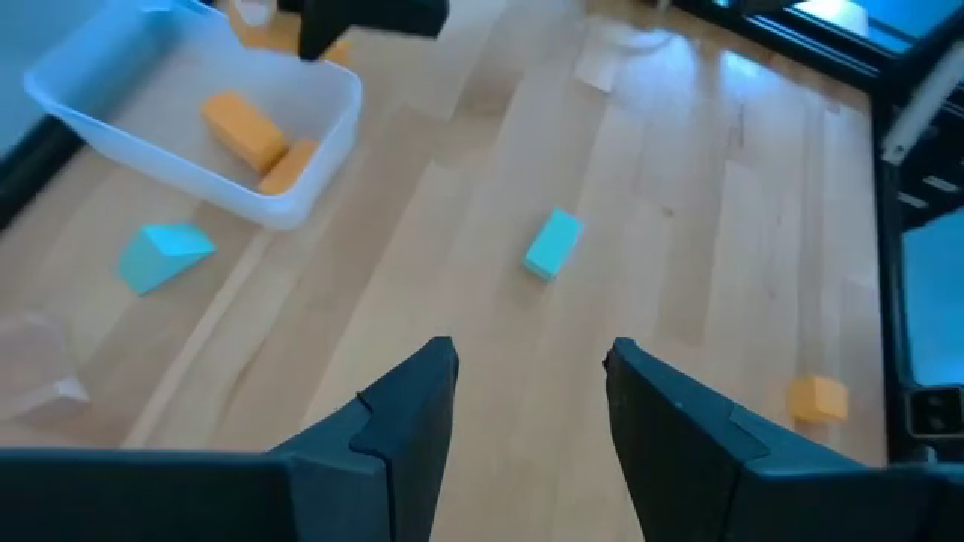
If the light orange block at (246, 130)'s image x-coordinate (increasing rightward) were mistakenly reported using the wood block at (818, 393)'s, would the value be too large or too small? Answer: Too large.
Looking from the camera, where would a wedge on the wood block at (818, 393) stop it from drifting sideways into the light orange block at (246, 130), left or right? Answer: Left.
